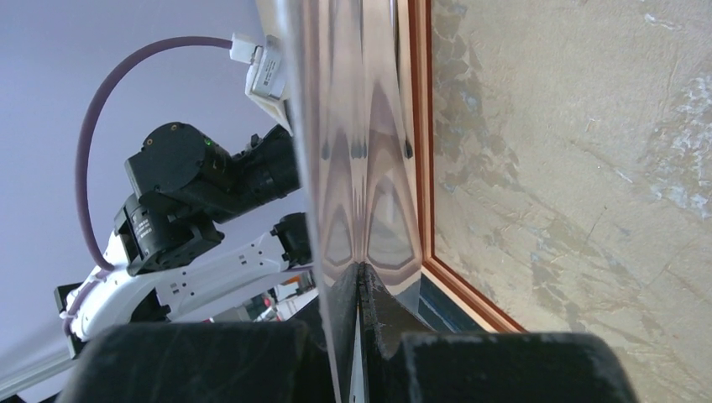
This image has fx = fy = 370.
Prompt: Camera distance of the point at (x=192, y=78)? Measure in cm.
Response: around 71 cm

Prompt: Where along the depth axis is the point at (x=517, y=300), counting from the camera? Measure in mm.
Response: around 357 mm

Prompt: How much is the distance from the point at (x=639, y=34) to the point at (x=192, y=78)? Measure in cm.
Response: around 73 cm

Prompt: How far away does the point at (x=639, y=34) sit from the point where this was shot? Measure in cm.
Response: around 19 cm

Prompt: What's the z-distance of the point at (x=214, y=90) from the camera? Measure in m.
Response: around 0.74 m

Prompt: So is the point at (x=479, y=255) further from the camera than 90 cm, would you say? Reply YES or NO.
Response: NO

